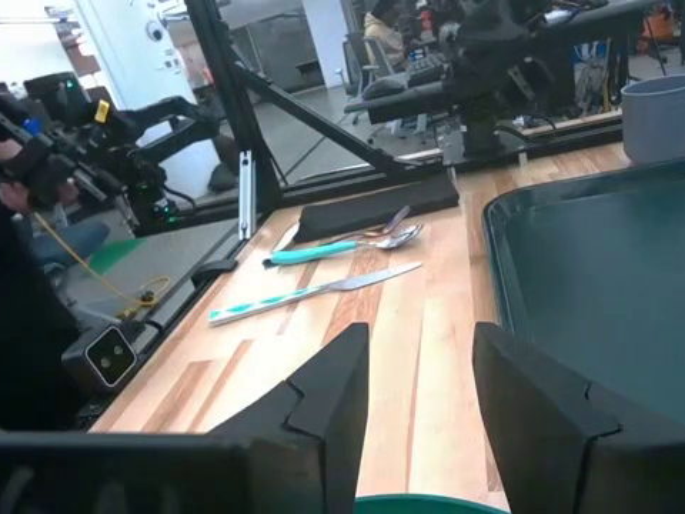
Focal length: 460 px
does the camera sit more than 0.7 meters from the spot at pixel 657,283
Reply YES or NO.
NO.

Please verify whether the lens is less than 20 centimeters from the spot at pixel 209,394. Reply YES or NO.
NO.

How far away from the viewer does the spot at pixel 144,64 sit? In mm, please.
3648 millimeters.

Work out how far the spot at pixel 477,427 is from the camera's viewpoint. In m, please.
0.273 meters.

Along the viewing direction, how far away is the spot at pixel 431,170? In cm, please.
73.1 centimeters.

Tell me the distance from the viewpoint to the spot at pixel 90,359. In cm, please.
43.0 centimeters.

